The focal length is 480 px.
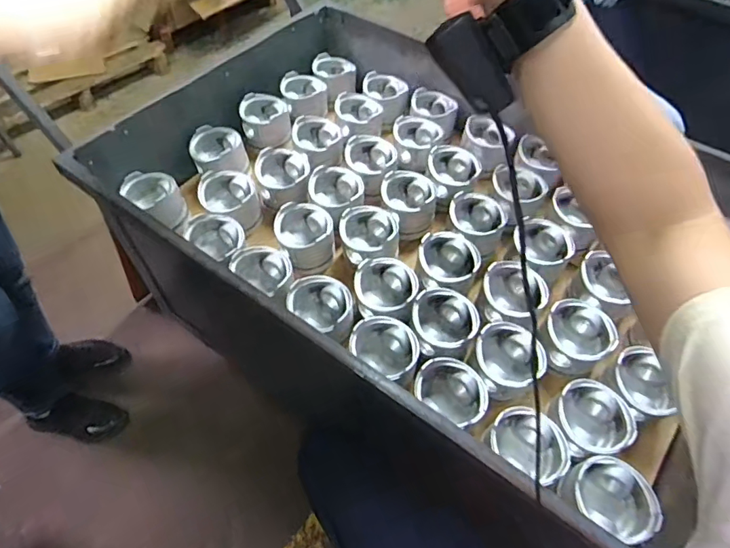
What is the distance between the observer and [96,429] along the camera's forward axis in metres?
1.212

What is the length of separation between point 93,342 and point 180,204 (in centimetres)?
60.9

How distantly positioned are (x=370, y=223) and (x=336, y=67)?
19.83 inches

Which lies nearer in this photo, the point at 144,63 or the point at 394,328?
the point at 394,328

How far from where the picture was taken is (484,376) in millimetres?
714

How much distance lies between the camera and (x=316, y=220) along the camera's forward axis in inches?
34.86

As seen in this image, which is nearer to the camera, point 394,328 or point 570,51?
point 570,51

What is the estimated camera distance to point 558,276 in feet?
2.852

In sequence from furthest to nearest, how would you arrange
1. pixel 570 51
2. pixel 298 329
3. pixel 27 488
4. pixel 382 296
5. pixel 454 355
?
pixel 27 488, pixel 382 296, pixel 454 355, pixel 298 329, pixel 570 51

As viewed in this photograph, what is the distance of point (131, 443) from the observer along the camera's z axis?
122.8 cm

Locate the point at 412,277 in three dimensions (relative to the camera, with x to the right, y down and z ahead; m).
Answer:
(0.080, 0.005, 0.809)

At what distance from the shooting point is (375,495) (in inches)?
26.75

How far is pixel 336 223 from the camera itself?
34.57 inches

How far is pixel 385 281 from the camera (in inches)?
33.31

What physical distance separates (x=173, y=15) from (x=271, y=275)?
6.100ft

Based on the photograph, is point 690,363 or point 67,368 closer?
point 690,363

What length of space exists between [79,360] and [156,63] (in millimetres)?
1482

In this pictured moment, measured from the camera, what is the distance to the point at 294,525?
1.140 meters

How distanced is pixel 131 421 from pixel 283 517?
1.558 ft

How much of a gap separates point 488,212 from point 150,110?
66.3 centimetres

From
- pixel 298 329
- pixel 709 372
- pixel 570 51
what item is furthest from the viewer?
pixel 298 329

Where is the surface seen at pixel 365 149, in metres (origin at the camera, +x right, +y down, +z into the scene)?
(0.001, -0.263, 1.016)

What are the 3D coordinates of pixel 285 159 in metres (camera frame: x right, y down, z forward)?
(-0.160, -0.231, 0.974)
